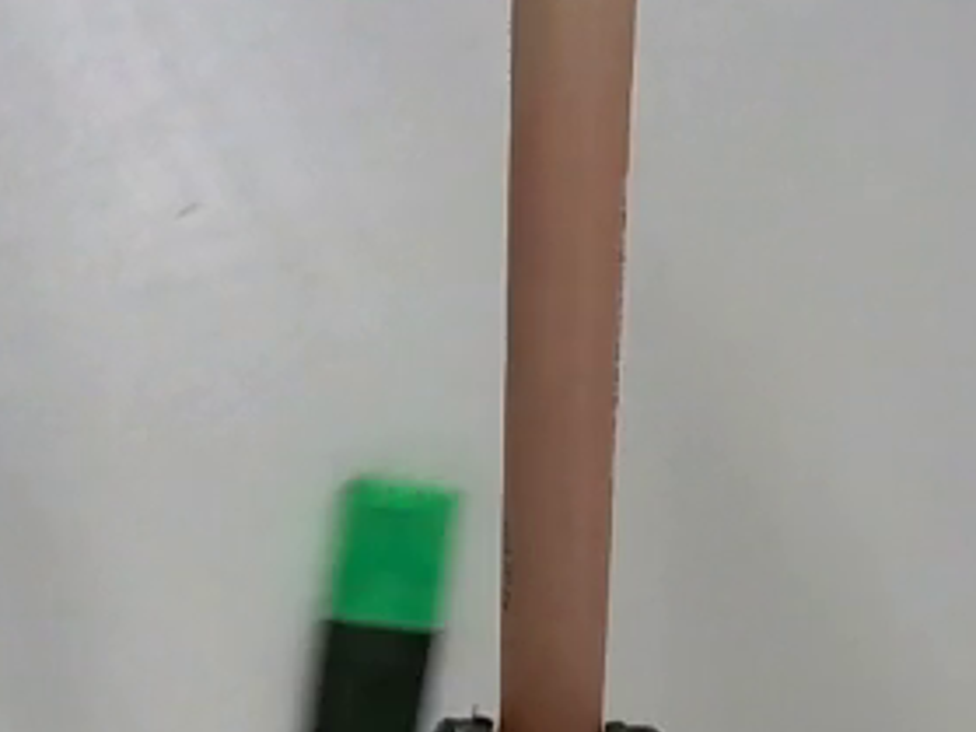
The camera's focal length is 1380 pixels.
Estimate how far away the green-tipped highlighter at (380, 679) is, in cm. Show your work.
Actual span ≈ 2.3 cm
Opposite edges: (317, 670), (421, 686)
Span in pixels = sqrt((421 - 317)^2 + (686 - 670)^2) = 105 px
Distance from the camera = focal length * actual span / span in pixels = 1380 * 2.3 / 105 = 30.2 cm
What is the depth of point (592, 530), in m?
0.13
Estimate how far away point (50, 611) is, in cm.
28.2
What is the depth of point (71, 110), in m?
0.28
